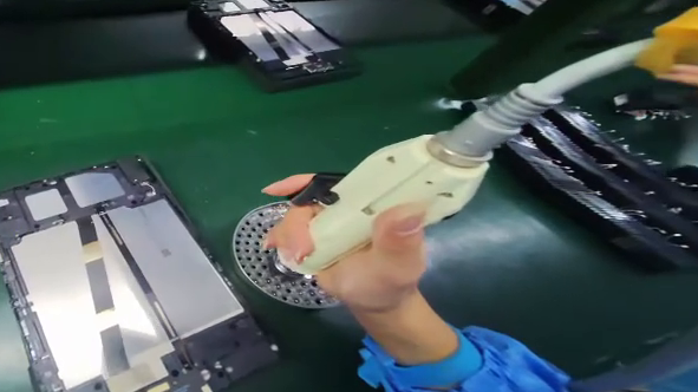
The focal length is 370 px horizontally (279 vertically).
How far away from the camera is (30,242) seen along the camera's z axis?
0.224m

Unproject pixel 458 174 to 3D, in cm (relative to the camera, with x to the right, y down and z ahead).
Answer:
(3.7, -1.1, 17.5)

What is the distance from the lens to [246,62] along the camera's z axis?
475 millimetres

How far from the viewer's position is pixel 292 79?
0.475 metres

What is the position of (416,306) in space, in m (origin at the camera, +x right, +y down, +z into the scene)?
(0.031, 0.080, 0.255)

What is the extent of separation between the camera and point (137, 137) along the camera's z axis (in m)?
0.339

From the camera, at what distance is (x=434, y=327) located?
0.263 metres

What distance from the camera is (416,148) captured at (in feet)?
0.573

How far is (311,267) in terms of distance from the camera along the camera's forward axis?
25.1 cm

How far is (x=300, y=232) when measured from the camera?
0.789ft

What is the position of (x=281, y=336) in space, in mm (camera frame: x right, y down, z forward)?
(-49, 142, 308)

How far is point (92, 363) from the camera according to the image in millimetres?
213

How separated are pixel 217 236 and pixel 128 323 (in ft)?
0.370
